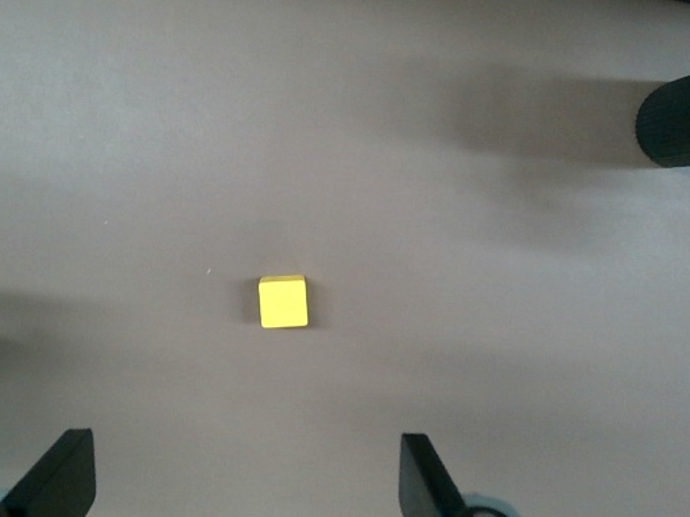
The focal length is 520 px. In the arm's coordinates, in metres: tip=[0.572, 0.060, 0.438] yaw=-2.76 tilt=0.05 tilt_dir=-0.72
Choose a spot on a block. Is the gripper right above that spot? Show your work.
Block: at (283, 302)
Spot straight below the gripper: (281, 286)
Error right in the image ≈ 0.002 m
Error up in the image ≈ -0.017 m
Image right, in the arm's axes = (cos(yaw), sin(yaw)) = (cos(-2.76), sin(-2.76)) = (-0.928, -0.372)
Image up, in the arm's axes = (-sin(yaw), cos(yaw)) = (0.372, -0.928)
Move = error right * image right + error up * image up = 0.002 * (-0.928, -0.372) + (-0.017) * (0.372, -0.928) = (-0.008, 0.015) m
Target = tip + move = (0.572, 0.060) + (-0.008, 0.015) = (0.564, 0.075) m
Length of the move = sqrt((-0.008)^2 + 0.015^2) = 0.017 m
Lined up (within 0.02 m)? 0.017 < 0.02, so yes
